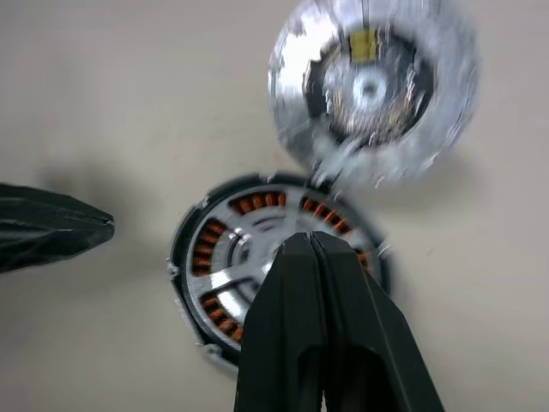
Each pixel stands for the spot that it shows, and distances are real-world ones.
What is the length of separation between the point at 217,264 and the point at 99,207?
82mm

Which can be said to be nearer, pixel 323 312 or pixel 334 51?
pixel 323 312

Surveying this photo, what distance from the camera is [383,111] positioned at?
0.149 metres

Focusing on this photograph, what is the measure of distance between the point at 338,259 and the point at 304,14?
0.373 feet

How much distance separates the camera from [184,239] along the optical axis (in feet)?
0.472

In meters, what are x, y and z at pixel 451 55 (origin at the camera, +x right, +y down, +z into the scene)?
(0.073, -0.061, 0.136)

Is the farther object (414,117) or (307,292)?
(414,117)

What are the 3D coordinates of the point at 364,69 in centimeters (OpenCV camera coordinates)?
(4.0, -5.9, 14.7)

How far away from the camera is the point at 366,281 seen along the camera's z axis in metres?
0.071

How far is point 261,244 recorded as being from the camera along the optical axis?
0.482ft

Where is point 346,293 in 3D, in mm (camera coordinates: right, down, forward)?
(15, 17, 67)

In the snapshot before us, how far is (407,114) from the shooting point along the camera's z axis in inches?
5.80

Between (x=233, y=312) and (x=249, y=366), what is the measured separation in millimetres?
80

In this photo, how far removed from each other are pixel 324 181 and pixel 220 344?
8.3 cm

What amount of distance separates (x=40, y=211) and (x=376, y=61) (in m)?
0.151

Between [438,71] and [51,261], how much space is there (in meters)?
0.183

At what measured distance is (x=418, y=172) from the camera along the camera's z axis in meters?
0.149

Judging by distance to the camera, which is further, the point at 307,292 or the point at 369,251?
the point at 369,251

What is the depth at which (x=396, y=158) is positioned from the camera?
0.150 meters

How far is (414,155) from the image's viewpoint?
0.487 feet

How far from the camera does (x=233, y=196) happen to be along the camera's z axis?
151 millimetres
